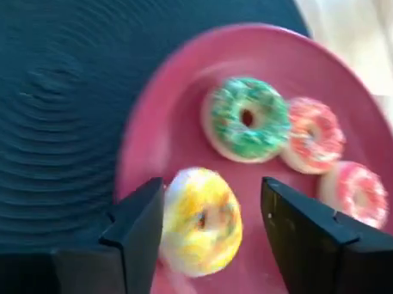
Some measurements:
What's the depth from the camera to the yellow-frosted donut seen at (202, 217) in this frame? about 10 centimetres
